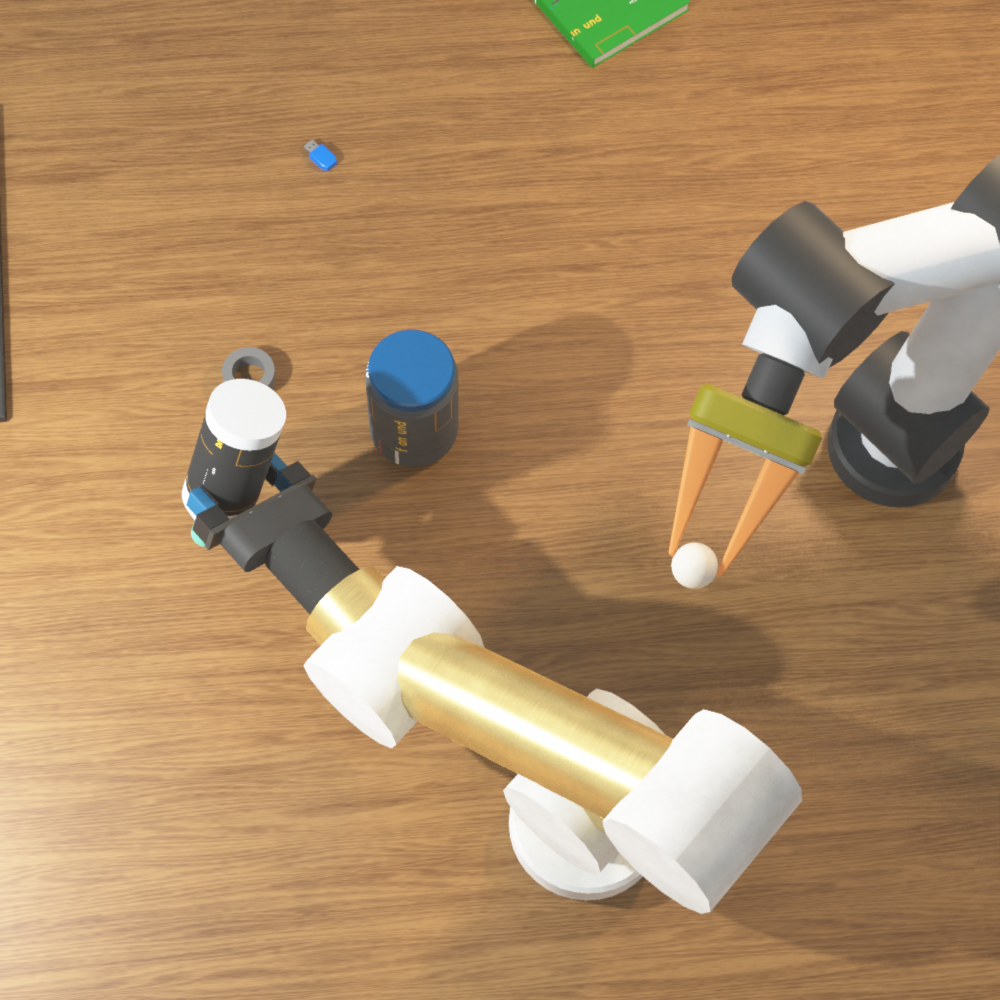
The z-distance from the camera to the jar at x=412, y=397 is 192 cm.
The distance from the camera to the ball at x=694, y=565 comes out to 180 cm.
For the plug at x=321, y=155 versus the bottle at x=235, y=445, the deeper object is the plug.
